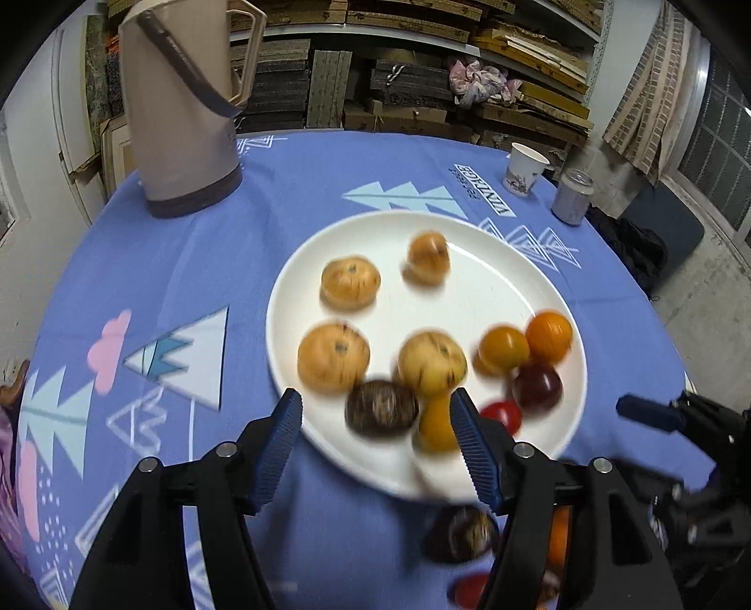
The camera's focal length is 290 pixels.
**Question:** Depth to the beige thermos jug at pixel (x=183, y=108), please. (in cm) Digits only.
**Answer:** 20.1

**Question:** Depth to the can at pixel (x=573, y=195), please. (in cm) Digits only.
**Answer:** 36.6

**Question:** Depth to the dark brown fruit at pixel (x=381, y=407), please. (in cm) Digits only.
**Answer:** 16.1

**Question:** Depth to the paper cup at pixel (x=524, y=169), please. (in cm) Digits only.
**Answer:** 39.6

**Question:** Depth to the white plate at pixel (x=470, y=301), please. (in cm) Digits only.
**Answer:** 25.5

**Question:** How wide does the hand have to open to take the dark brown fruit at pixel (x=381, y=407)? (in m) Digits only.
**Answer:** 0.044

